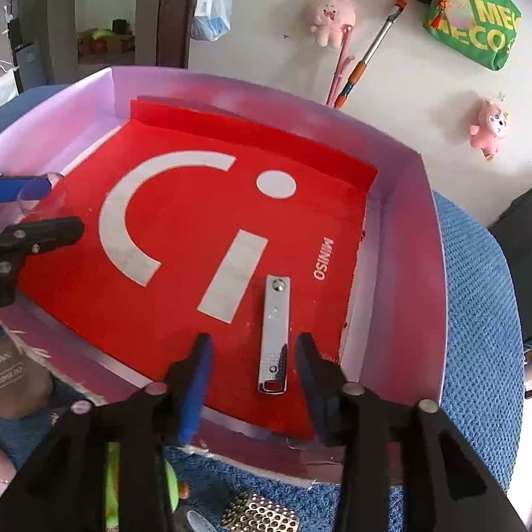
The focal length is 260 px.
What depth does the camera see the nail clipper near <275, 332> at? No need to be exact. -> 13 centimetres
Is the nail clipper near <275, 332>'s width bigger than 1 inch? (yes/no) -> no
